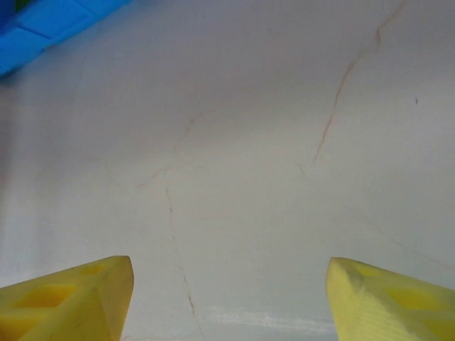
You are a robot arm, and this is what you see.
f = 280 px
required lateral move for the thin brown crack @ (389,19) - Right.
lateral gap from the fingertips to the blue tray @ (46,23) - 174 millimeters to the left.
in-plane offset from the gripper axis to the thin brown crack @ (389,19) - 94 millimeters to the right / 79 millimeters up.
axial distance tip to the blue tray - 227 millimeters.
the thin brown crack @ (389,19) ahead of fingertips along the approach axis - 118 millimeters.
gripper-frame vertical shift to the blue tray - 79 millimeters up.
